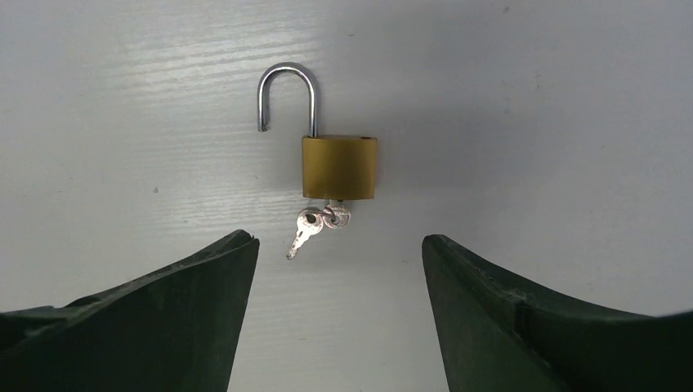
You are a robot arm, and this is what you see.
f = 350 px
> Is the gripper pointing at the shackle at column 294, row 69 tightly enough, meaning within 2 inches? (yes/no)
yes
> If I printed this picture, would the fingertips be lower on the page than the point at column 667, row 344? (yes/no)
No.
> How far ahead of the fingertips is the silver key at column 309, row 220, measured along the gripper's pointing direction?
Approx. 1.4 inches.
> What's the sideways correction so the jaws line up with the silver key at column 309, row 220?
Maybe 0.7 inches to the left.
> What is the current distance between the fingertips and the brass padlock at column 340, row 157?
1.8 inches in a straight line.
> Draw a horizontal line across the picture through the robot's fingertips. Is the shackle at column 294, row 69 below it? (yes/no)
No.
